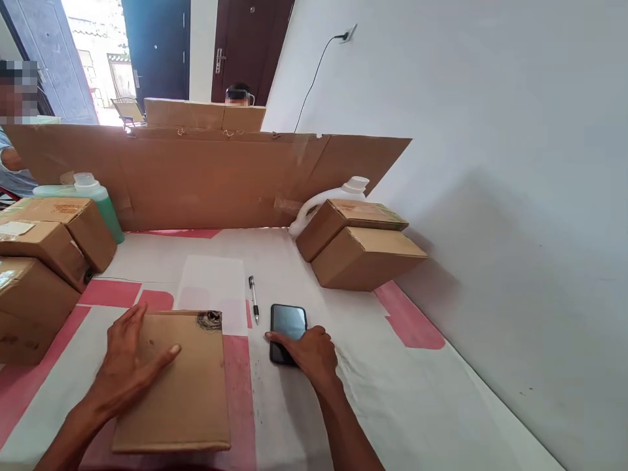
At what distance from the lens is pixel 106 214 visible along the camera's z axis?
14.96 inches

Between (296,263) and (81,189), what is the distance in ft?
2.173

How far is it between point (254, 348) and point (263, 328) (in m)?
0.057

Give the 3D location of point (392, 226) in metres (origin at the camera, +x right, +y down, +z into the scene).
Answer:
(0.178, -0.031, 0.699)

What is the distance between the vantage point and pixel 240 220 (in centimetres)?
73.2

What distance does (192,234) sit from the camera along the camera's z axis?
2.117ft

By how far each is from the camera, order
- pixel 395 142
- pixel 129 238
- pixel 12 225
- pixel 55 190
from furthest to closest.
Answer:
1. pixel 395 142
2. pixel 129 238
3. pixel 55 190
4. pixel 12 225

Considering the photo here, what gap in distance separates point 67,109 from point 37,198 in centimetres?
382.8

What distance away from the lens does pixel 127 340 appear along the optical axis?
0.217 meters

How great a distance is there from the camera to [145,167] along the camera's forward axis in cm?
41.7

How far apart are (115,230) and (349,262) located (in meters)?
0.640

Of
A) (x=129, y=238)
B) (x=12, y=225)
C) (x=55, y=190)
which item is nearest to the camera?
(x=12, y=225)

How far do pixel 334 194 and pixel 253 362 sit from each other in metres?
0.613

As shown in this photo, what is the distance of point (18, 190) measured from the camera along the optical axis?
487 millimetres

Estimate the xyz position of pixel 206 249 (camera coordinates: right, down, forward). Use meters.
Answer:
(-0.311, 0.061, 0.606)

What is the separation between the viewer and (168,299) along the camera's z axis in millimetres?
422

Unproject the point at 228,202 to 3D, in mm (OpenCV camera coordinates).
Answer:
(-249, -141, 639)

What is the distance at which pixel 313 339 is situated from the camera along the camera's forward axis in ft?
1.521

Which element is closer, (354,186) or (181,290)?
(181,290)

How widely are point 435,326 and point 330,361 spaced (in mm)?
392

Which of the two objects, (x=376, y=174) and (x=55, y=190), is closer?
(x=55, y=190)

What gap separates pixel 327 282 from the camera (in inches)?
26.31

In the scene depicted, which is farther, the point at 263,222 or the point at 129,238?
the point at 263,222
